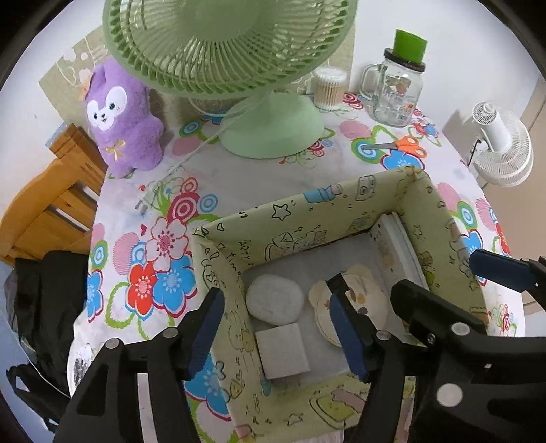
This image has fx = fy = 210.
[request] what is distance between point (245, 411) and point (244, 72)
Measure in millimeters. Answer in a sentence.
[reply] From point (245, 411) to point (244, 72) it is 250mm.
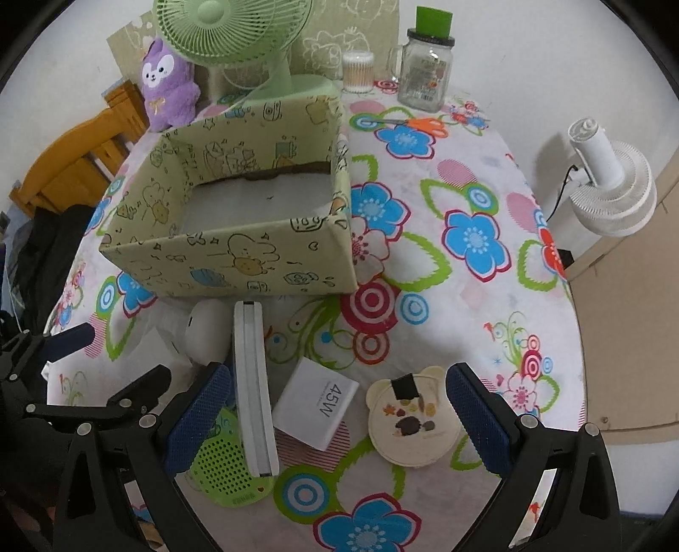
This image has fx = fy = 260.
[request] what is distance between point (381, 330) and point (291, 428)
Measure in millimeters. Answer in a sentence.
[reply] From point (381, 330) to point (291, 428) it is 104mm.
